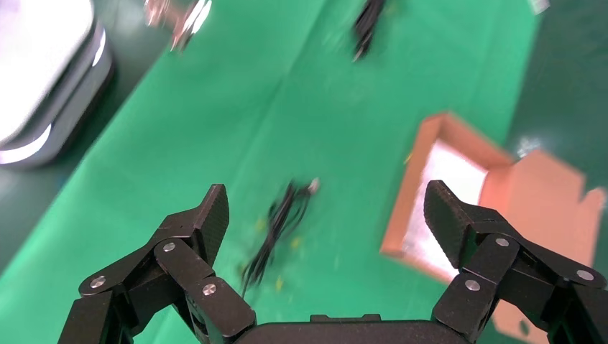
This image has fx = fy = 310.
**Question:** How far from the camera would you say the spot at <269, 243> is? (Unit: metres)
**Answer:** 0.418 metres.

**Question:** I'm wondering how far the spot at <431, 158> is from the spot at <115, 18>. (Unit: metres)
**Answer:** 0.498 metres.

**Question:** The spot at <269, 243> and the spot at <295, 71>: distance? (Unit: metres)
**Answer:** 0.248 metres.

